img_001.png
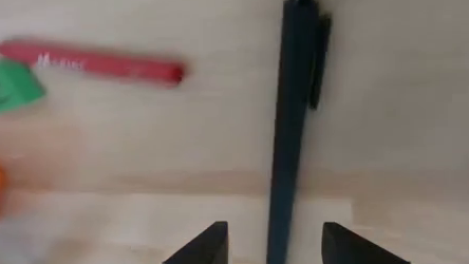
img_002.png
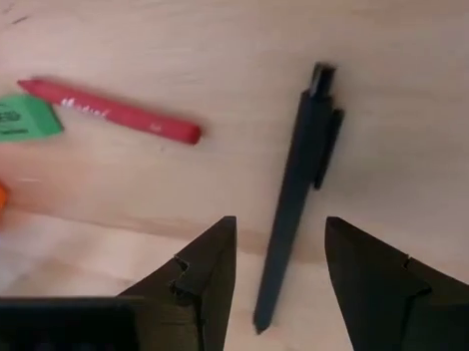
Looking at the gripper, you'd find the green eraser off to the left in this shot.
